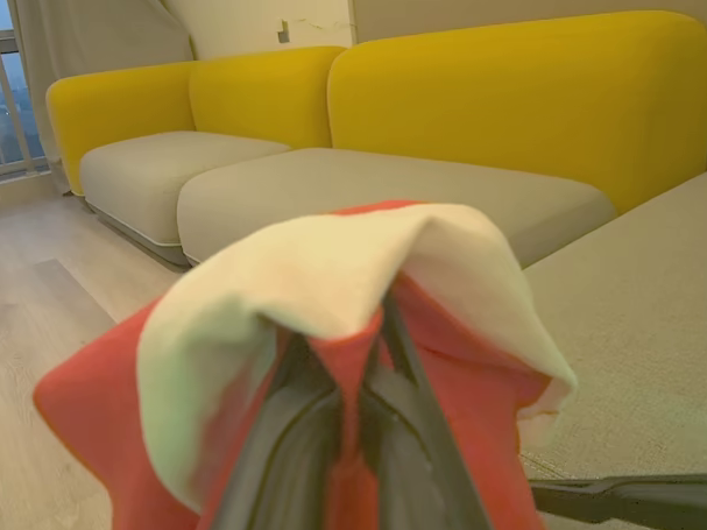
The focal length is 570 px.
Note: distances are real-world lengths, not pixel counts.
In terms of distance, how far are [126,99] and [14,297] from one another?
1205 millimetres

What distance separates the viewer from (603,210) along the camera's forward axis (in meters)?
1.134

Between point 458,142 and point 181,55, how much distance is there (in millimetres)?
2460

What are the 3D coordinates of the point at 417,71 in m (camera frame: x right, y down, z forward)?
(0.181, -0.559, 1.605)

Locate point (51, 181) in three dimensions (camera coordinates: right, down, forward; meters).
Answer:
(-1.801, -0.504, 3.379)

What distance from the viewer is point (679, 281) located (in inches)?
26.49

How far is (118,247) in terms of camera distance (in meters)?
2.286

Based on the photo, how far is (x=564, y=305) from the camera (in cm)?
66.5

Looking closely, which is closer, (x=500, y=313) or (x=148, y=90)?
(x=500, y=313)

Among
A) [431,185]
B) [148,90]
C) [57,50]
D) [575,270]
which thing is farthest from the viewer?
[57,50]

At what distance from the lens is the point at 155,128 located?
281.4 cm

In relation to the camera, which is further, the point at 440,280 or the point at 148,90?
the point at 148,90

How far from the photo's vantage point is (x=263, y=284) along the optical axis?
99mm

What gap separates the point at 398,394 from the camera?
0.269ft

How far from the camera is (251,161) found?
5.649 ft

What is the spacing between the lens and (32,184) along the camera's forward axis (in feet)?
10.878

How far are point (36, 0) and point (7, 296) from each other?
2122mm

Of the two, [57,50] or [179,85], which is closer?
[179,85]

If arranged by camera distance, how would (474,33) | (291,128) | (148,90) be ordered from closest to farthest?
1. (474,33)
2. (291,128)
3. (148,90)

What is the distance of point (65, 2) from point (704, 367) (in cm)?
365.8

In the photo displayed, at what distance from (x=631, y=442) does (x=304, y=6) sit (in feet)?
7.902

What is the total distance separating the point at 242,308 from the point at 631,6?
1.556 m

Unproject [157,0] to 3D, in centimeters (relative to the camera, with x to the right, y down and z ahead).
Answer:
(-118.4, -159.6, 333.8)
